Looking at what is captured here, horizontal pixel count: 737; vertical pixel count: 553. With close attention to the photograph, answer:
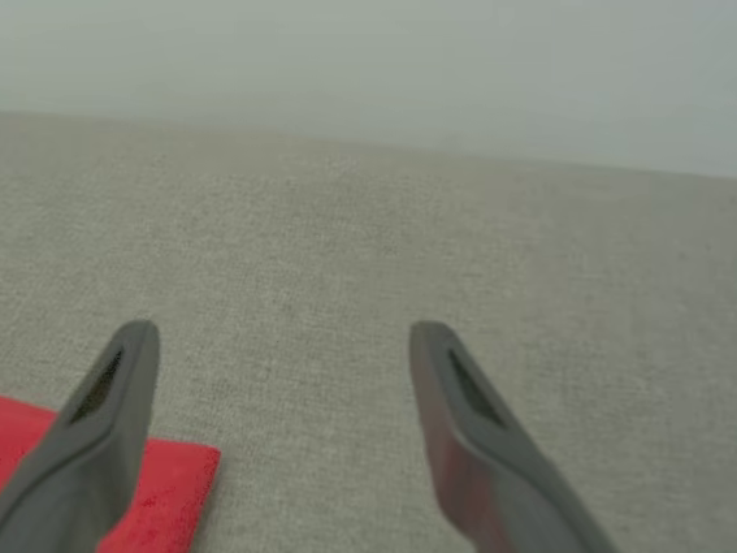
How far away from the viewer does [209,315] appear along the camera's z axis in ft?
0.94

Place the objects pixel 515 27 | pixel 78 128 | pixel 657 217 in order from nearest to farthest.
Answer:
1. pixel 657 217
2. pixel 78 128
3. pixel 515 27

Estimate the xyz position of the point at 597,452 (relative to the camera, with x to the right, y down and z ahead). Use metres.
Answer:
(0.085, 0.066, 0.250)

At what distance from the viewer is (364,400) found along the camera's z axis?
255 mm

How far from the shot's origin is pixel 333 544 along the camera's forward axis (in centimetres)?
21.0

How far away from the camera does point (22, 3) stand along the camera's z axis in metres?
0.57

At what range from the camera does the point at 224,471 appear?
0.23 m

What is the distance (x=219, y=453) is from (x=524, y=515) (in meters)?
0.17

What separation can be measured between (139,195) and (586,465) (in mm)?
269

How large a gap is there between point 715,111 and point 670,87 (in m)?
0.04

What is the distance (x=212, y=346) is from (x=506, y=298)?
140 mm

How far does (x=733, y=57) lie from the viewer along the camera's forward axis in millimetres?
552

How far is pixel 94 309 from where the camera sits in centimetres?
28.1

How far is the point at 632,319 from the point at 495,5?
0.34 metres

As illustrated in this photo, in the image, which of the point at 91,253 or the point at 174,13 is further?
the point at 174,13

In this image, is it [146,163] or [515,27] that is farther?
[515,27]

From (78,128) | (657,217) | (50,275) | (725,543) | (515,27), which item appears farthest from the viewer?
(515,27)

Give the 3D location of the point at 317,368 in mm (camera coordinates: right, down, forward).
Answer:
(-21, 39, 266)

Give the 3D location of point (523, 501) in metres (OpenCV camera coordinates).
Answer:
(0.019, 0.028, 0.081)

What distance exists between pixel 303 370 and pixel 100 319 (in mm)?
97

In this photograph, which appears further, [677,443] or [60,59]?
[60,59]

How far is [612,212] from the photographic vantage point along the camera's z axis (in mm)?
384

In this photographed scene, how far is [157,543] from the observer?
19.5cm
